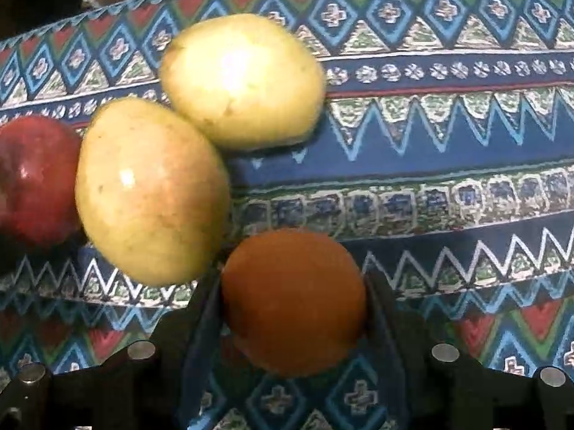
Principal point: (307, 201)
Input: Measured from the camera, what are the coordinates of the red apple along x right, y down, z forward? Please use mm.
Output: (-121, 0, 138)
